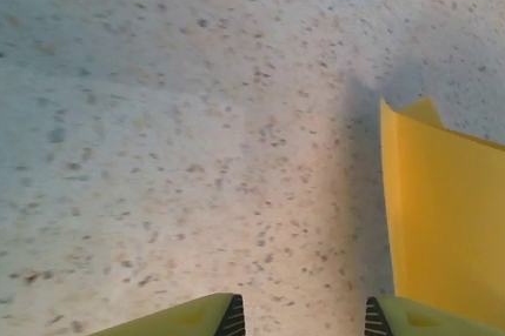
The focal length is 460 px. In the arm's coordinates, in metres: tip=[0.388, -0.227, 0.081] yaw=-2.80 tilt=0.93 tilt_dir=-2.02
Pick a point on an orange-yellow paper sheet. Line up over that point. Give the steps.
Orange-yellow paper sheet: pixel (472, 202)
Where the gripper would land: (154, 276)
Offset right in the image: about 0.099 m
Offset up in the image: about 0.024 m
Image right, in the arm's axes = (cos(yaw), sin(yaw)) = (cos(-2.80), sin(-2.80)) = (-0.942, -0.335)
Image up, in the arm's axes = (-sin(yaw), cos(yaw)) = (0.335, -0.942)
Move = offset right * image right + offset up * image up = 0.099 * (-0.942, -0.335) + 0.024 * (0.335, -0.942) = (-0.085, -0.056) m
Goal = tip + move = (0.388, -0.227) + (-0.085, -0.056) = (0.303, -0.283) m
Length of the move = sqrt((-0.085)^2 + (-0.056)^2) = 0.102 m
Already lined up (within 0.02 m)? 0.102 >= 0.02, so no
